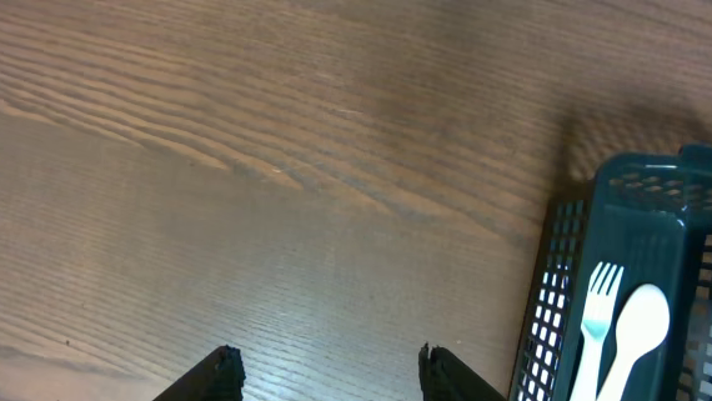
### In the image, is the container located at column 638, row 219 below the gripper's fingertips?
no

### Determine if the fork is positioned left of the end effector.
no

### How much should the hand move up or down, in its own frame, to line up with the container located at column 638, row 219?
0.057 m down

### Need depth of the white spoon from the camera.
about 0.297 m

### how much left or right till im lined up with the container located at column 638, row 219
0.235 m right

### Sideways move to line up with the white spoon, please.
0.235 m right

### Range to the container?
about 0.303 m

